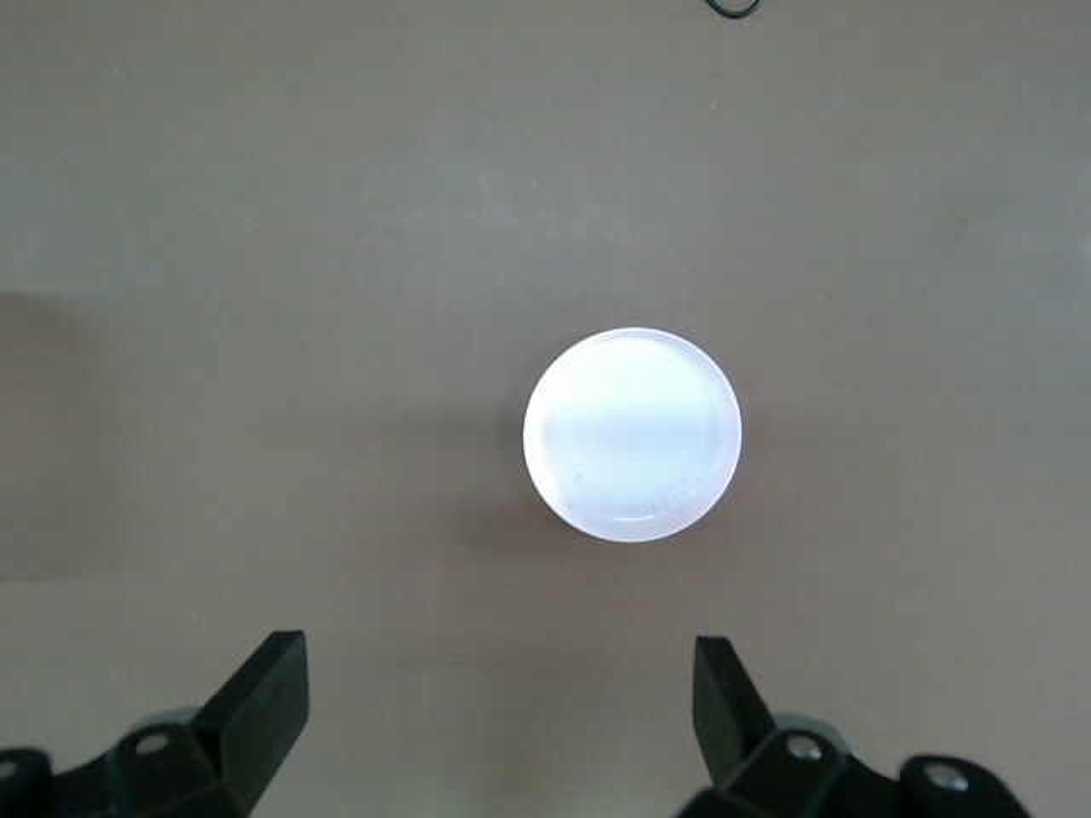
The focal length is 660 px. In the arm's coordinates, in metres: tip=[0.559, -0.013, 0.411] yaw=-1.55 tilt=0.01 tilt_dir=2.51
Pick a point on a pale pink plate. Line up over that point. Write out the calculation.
Pale pink plate: pixel (634, 437)
Where the gripper would land: (536, 423)
Gap right in the image ≈ 0.085 m
Gap up in the image ≈ -0.015 m
Image right, in the arm's axes = (cos(yaw), sin(yaw)) = (cos(-1.55), sin(-1.55)) = (0.021, -1.000)
Image up, in the arm's axes = (-sin(yaw), cos(yaw)) = (1.000, 0.021)
Move = gap right × image right + gap up × image up = 0.085 × (0.021, -1.000) + (-0.015) × (1.000, 0.021) = (-0.013, -0.085) m
Goal = tip + move = (0.559, -0.013) + (-0.013, -0.085) = (0.546, -0.098) m
Distance to move = √((-0.013)² + (-0.085)²) = 0.086 m
Lined up before the move (within 0.02 m)? 0.086 ≥ 0.02, so no
